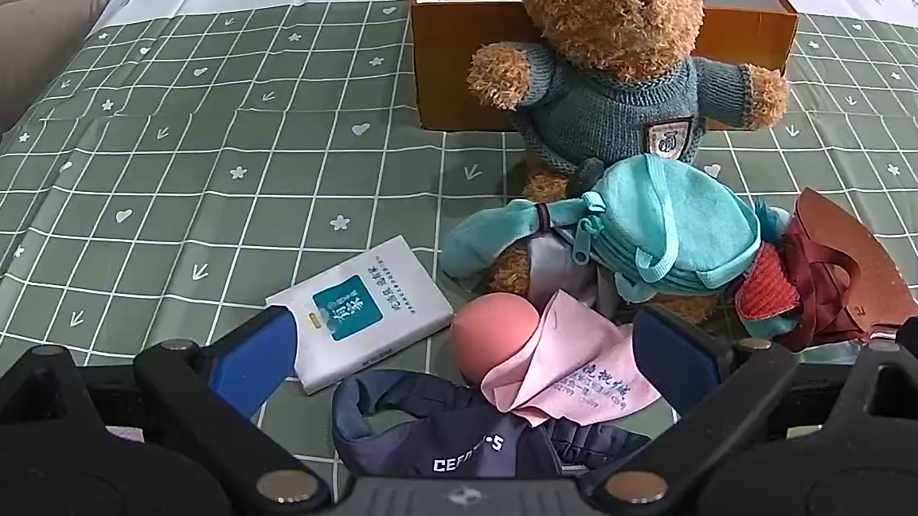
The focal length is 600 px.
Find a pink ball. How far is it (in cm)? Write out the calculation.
Location: (493, 336)
Edges: (454, 359), (526, 299)
Size in pixels = sqrt((526 - 454)**2 + (359 - 299)**2) = 94 px
Physical size ~ 5.0 cm
Depth = focal length * physical size / size in pixels = 600 * 5.0 / 94 = 31.9 cm
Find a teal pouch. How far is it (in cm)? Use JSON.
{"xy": [667, 234], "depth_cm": 29.2}
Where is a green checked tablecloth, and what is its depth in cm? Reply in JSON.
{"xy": [182, 182], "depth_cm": 44.6}
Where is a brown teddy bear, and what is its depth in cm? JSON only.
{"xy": [615, 37], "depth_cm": 31.0}
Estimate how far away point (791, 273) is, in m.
0.291
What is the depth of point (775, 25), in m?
0.395
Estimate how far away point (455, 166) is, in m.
0.450
